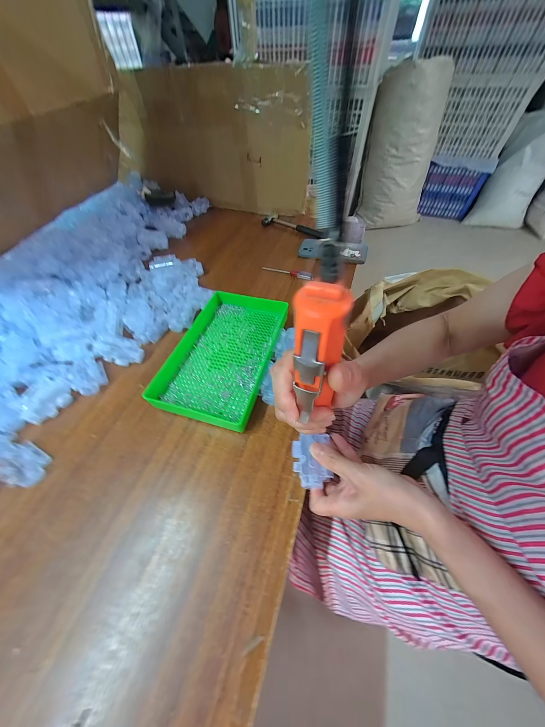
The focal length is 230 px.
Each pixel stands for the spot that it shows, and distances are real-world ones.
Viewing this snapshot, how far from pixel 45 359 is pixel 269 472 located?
0.401 meters

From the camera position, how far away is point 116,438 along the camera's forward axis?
32.8 cm

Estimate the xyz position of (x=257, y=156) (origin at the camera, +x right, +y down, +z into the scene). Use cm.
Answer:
(-3.9, -54.1, 61.3)

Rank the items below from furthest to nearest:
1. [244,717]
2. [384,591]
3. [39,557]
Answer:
[384,591] → [39,557] → [244,717]

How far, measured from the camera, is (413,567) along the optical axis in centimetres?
29.4

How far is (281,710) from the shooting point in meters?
0.565

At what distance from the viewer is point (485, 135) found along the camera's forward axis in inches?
58.30

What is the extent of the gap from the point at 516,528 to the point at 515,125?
2319 millimetres

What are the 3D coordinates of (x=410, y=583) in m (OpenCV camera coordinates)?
(0.170, 0.271, 0.289)

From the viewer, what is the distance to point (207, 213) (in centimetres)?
73.5

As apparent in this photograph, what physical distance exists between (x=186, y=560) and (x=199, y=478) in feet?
0.259

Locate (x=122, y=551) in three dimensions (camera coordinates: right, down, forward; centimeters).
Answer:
(-16.2, 20.2, 25.2)

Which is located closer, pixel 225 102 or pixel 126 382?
pixel 126 382

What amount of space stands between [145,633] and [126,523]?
0.097 meters

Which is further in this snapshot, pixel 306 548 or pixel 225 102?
pixel 225 102

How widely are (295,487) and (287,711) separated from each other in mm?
745

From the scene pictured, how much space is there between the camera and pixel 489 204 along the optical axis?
1.654 meters

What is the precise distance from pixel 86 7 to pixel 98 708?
38.75 inches

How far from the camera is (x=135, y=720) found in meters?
0.187

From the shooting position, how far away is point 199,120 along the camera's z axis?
57.4 centimetres

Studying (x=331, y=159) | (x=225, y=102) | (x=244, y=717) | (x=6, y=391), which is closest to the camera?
(x=244, y=717)

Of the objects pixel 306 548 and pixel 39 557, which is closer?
pixel 39 557

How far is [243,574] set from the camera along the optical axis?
0.241 metres
